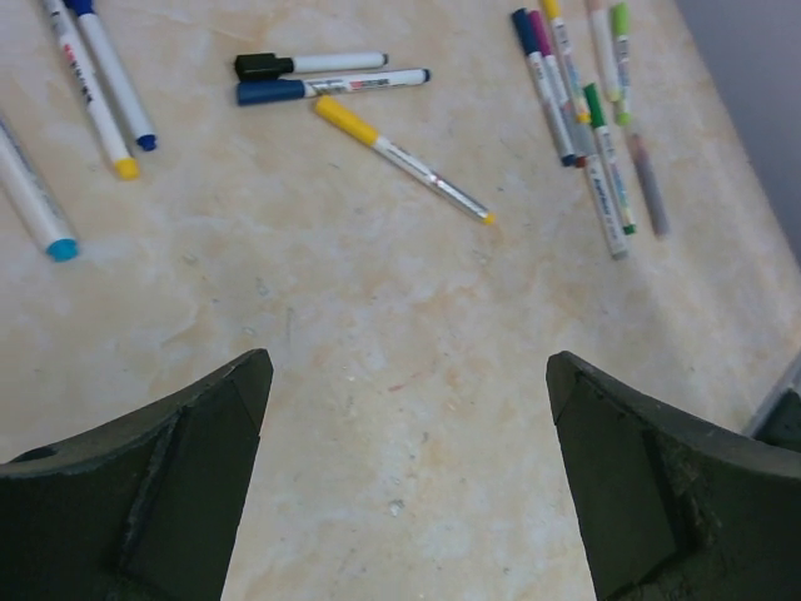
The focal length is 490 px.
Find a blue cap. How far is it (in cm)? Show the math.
Pixel: (252, 93)
Endpoints: (237, 94), (304, 86)
Apparent size = √((304 − 237)² + (94 − 86)²) = 67 px
Real size ≈ 4.0 cm
Depth = focal length × real size / apparent size = 490 × 4.0 / 67 = 29.3 cm
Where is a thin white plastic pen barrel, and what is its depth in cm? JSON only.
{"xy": [31, 199], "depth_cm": 21.4}
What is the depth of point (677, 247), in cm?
47.0
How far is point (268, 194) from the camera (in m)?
0.278
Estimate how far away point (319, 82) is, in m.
0.298
